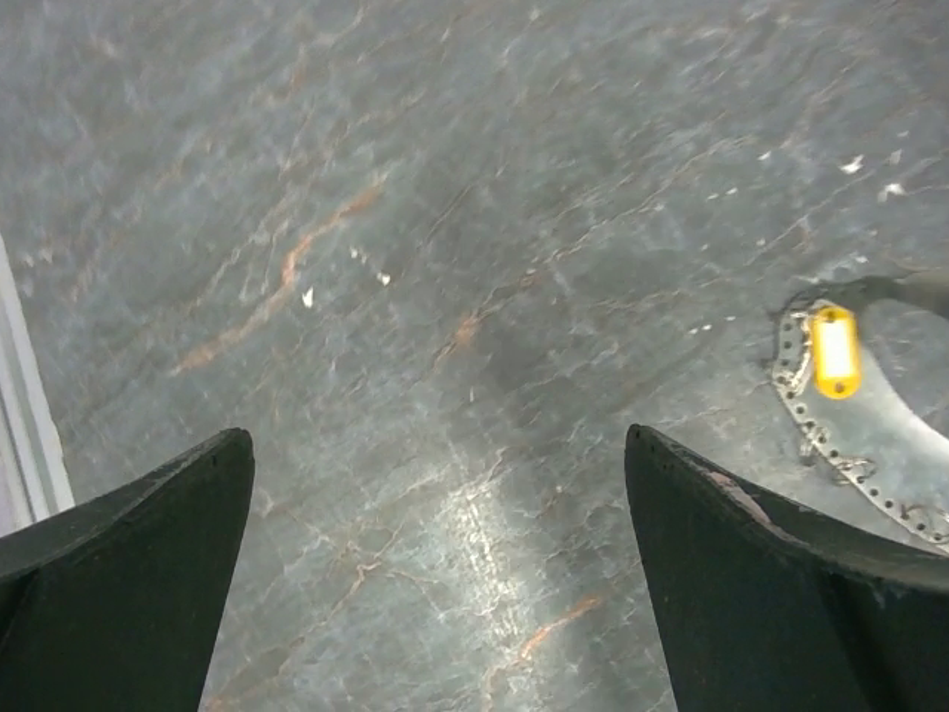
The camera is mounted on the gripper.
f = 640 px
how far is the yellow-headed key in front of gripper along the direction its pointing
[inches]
5.8 in
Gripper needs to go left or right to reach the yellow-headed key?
right
